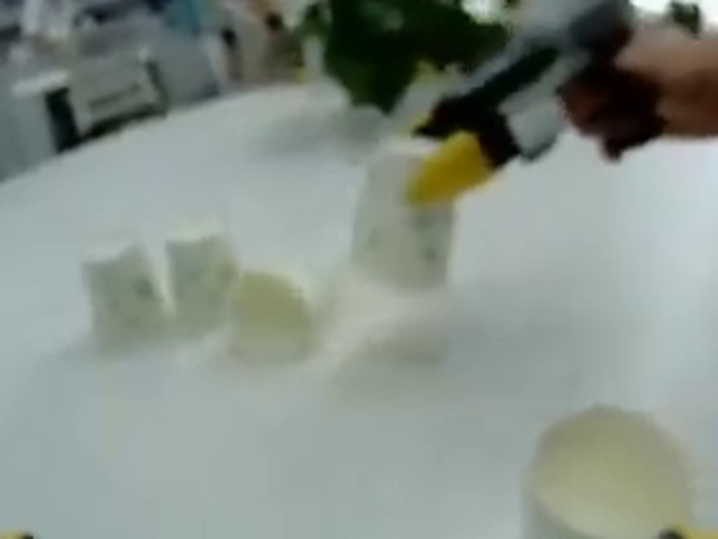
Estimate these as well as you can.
How far into the scene is the lone cup at <606, 494>, counting from the camera?
A. 0.098 meters B. 0.028 meters C. 0.053 meters D. 0.183 meters
D. 0.183 meters
How far into the scene is the point at <570, 483>, counting from the camera?
A. 0.040 meters B. 0.087 meters C. 0.189 meters
C. 0.189 meters
How far into the scene is the point at <188, 124>, counting from the camera?
A. 3.533 meters B. 1.107 meters C. 1.978 meters
B. 1.107 meters
How far into the scene is the point at <214, 57>, counting from the camera?
A. 2.599 meters B. 4.901 meters
A. 2.599 meters
How far into the scene is the point at <642, 376>, counting from the camera?
A. 0.061 meters B. 0.364 meters C. 0.201 meters D. 0.111 meters
B. 0.364 meters
How far into the scene is the point at <409, 499>, counting from the camera?
A. 0.291 meters B. 0.537 meters
A. 0.291 meters
Compare the point at <291, 1> with the point at <247, 381>: which one is closer to the camera?
A. the point at <247, 381> B. the point at <291, 1>
A. the point at <247, 381>
